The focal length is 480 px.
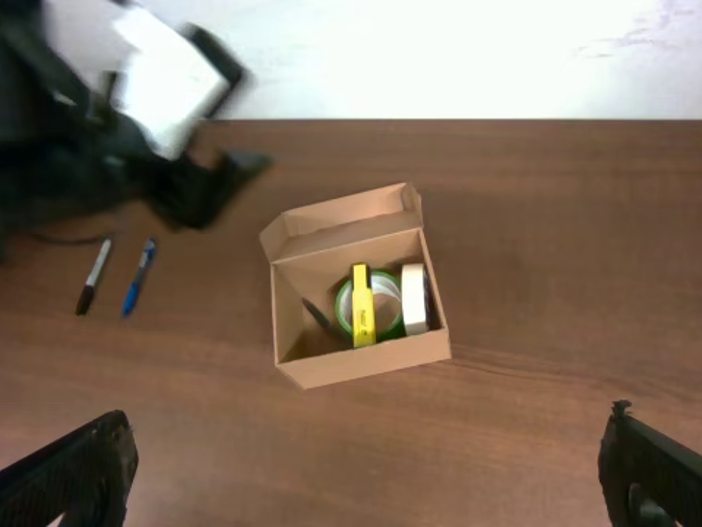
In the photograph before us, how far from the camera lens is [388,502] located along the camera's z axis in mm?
521

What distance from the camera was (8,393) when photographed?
713 millimetres

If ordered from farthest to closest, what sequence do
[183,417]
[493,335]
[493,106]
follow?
[493,106], [183,417], [493,335]

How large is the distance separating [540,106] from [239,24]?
0.477 metres

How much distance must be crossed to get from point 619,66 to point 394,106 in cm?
33.6

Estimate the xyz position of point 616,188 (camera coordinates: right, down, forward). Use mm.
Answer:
(374, -106, 650)

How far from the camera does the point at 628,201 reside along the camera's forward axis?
25.03 inches

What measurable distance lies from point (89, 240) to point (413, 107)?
0.597 meters

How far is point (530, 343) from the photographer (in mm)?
571

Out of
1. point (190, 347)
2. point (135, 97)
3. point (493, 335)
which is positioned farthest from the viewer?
point (190, 347)

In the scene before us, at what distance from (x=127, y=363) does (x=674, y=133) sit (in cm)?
86.2

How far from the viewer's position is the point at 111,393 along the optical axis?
0.672m

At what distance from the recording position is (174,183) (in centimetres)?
33.2

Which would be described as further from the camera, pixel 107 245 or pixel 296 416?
pixel 107 245

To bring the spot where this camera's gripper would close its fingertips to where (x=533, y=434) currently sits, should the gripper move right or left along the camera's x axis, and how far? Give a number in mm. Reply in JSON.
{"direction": "right", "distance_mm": 200}

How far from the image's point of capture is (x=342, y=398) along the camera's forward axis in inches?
23.28

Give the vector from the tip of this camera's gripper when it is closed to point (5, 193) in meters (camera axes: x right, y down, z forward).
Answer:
(-0.184, -0.071, 0.157)

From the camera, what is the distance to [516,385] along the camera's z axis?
0.551 metres

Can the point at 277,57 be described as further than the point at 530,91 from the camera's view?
Yes

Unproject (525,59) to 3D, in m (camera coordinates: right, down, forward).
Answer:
(0.249, -0.290, 0.661)

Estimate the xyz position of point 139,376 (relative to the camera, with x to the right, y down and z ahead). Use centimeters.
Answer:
(-29.5, 15.9, 67.3)

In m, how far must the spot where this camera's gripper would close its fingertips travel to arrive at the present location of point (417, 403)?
0.496

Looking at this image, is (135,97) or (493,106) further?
(493,106)

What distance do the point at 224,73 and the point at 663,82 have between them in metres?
0.637

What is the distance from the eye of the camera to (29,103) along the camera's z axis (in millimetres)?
239

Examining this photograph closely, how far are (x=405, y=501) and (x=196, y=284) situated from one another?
0.430 metres

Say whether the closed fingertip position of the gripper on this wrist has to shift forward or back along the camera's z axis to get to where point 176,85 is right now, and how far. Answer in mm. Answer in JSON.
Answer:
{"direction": "forward", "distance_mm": 197}
